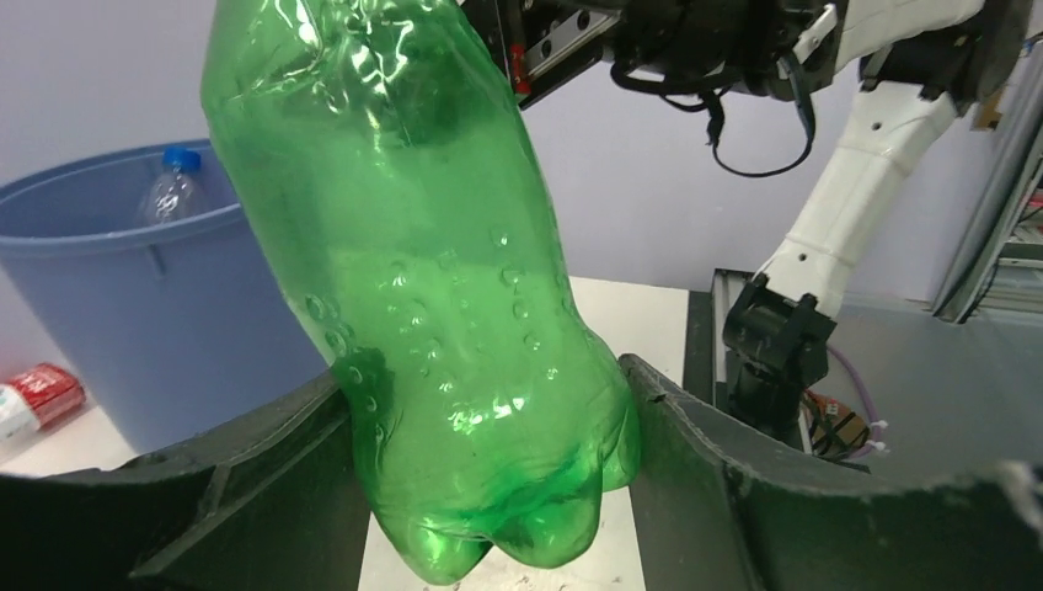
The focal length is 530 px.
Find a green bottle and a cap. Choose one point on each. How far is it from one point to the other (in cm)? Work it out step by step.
Green bottle: at (367, 129), depth: about 9.0 cm
Cap: at (178, 156), depth: about 50.4 cm
Gap in the image plane: about 31.8 cm
Depth gap = 50.4 - 9.0 = 41.4 cm
Straight-line distance = sqrt(gap in the image plane^2 + depth gap^2) = sqrt(31.8^2 + 41.4^2) = 52.2 cm
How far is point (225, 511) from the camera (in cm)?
6.7
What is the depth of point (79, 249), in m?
0.325
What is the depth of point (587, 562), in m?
0.426
